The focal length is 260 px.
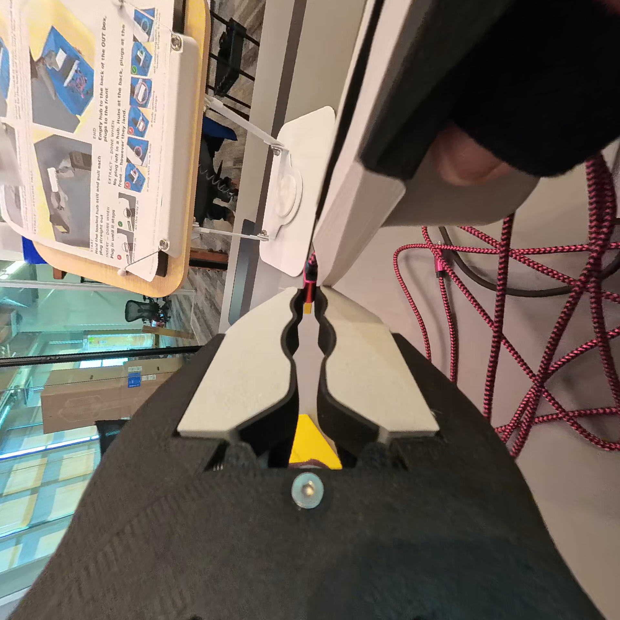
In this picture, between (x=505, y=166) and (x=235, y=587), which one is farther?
(x=505, y=166)

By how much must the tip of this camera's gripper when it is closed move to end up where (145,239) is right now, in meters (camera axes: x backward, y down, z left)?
(-0.168, -0.074, 0.196)

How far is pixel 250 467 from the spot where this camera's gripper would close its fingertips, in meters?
0.099

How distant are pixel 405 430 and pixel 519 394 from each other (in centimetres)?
15.9

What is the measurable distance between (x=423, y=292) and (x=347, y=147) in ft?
0.596

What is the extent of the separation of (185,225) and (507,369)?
34.2cm

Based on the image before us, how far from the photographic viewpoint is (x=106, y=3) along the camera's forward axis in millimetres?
265

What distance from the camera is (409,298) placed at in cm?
22.5

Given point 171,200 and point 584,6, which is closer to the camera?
point 584,6

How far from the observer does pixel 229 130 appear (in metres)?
1.833

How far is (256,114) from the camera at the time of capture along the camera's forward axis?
0.530 meters

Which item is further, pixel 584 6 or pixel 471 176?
pixel 471 176

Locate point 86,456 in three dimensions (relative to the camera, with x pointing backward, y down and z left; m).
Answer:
(-4.681, 2.629, 4.030)

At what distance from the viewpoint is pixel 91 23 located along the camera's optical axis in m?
0.271

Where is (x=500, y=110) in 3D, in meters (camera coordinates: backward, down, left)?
(-0.052, -0.040, -0.038)

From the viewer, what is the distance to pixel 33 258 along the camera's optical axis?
125.6 centimetres

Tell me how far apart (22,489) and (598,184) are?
6.721 meters

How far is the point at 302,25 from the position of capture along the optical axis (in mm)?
395

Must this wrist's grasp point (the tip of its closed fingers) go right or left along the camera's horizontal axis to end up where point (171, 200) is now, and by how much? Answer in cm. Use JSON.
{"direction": "left", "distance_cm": 15.2}

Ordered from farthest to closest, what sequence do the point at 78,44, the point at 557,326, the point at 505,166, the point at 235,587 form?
the point at 78,44, the point at 557,326, the point at 505,166, the point at 235,587

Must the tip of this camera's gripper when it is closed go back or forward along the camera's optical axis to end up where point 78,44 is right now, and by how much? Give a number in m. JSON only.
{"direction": "forward", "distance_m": 0.135}

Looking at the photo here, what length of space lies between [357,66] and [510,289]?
0.516 ft

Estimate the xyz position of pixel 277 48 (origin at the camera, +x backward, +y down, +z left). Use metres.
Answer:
(-0.461, -0.464, 0.058)

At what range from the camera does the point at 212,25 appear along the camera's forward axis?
338.2 centimetres

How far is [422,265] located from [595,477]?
0.166m

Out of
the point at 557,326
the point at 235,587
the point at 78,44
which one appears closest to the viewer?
the point at 235,587

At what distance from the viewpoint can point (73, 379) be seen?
10.052 feet
